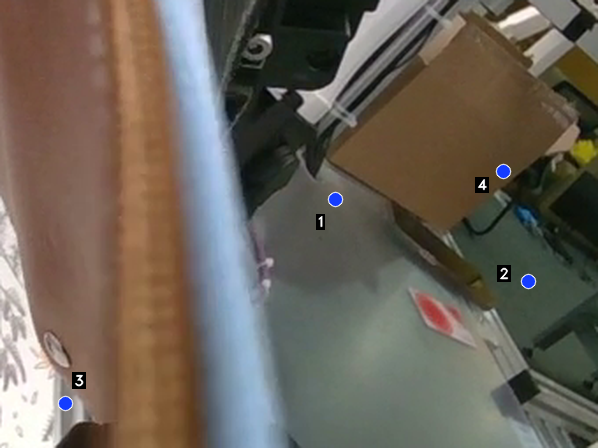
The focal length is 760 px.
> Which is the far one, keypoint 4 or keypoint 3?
Keypoint 4
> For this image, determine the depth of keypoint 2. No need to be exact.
4.26 m
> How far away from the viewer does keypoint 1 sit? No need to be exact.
0.88 m
